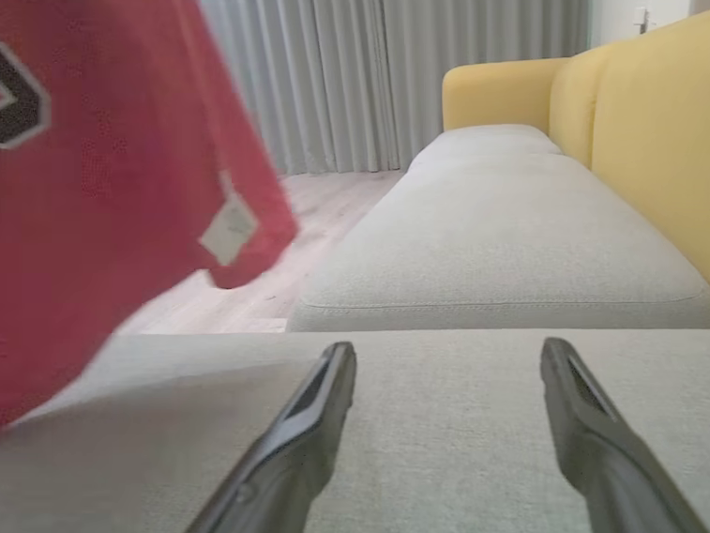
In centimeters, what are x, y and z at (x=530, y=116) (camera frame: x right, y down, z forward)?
(97.0, -83.6, 252.7)

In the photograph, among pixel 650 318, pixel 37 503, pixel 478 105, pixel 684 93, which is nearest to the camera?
pixel 37 503

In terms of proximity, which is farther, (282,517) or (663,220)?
(663,220)

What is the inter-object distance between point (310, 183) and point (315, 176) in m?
0.259

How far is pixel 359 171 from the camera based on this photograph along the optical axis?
3858 millimetres

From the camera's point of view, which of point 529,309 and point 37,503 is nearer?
point 37,503

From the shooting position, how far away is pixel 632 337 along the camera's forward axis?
0.347 meters

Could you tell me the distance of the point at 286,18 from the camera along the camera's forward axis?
368.5 centimetres

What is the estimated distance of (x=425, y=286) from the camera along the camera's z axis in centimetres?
56.7

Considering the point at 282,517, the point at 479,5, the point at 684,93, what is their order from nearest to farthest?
the point at 282,517, the point at 684,93, the point at 479,5

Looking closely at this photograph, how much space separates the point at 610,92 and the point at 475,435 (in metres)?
1.254

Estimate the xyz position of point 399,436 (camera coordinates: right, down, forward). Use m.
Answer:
(0.025, 0.098, 0.258)

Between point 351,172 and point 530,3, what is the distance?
1764 mm

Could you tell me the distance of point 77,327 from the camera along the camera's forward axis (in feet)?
0.982

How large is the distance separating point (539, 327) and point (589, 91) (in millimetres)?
1252

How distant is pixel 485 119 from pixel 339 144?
1.501 m

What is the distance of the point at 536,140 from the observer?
176.7 centimetres

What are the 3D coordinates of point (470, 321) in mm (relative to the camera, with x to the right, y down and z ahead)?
(134, 64, 527)

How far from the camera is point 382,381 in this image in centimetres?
32.0

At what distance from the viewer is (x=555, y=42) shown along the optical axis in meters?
3.184

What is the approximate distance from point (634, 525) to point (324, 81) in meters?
3.956

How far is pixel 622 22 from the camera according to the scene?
85.84 inches

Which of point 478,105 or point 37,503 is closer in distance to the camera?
point 37,503
